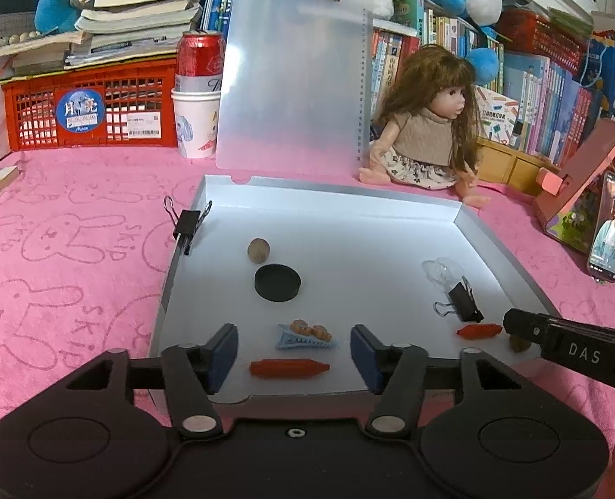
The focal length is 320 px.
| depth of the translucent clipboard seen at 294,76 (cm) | 42 |
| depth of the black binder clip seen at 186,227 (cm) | 23 |
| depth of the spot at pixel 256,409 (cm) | 14 |
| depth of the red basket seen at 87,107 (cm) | 41 |
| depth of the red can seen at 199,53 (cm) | 34 |
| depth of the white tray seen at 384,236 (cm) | 32 |
